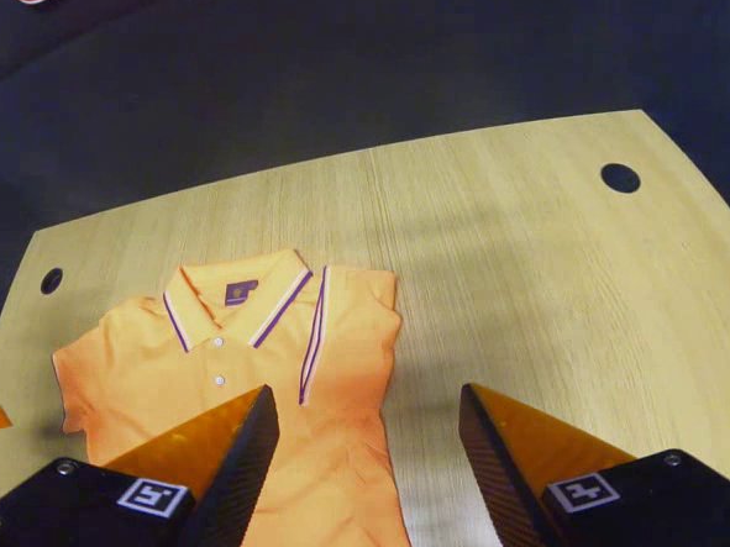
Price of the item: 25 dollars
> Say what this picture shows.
An orange polo shirt lies on a light wooden table, with the two fingers of a gripper reaching in from the bottom of the view.
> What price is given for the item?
25 dollars
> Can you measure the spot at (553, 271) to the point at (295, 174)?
around 34.6cm
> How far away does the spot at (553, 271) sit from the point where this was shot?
around 35.3cm
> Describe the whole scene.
A light wood-grain table with two dark round holes near its far corners stands against a dark background. An orange short-sleeved polo shirt with white and purple trim lies on it, with one sleeve folded over the body. Two black and orange gripper fingers with black-and-white square markers come in from the bottom.
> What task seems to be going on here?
Probably folding a shirt
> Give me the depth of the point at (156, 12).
around 26.3cm
